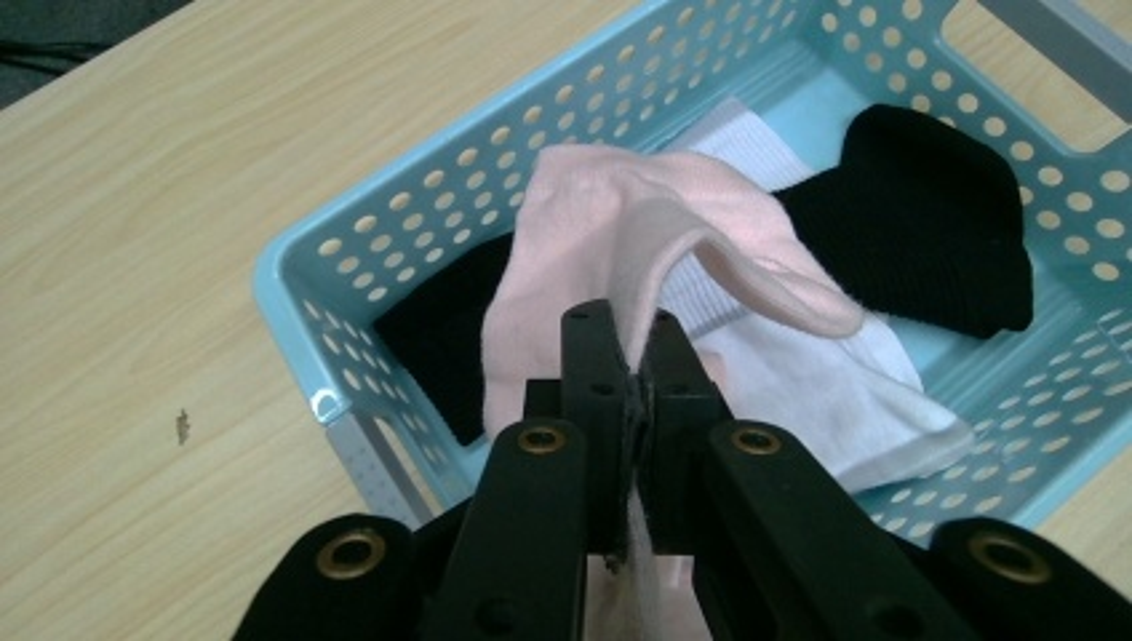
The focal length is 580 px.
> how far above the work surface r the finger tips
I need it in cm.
14.7 cm
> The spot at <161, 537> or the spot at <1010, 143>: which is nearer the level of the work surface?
The spot at <161, 537>
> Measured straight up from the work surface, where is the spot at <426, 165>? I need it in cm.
7.7 cm
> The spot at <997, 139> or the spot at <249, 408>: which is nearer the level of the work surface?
The spot at <249, 408>
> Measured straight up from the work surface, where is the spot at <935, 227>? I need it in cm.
2.4 cm
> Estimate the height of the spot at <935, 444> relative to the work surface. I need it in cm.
3.6 cm
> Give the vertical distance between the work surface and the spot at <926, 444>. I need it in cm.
3.5 cm
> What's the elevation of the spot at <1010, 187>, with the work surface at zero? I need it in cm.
2.6 cm
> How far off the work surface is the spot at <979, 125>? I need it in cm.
3.5 cm
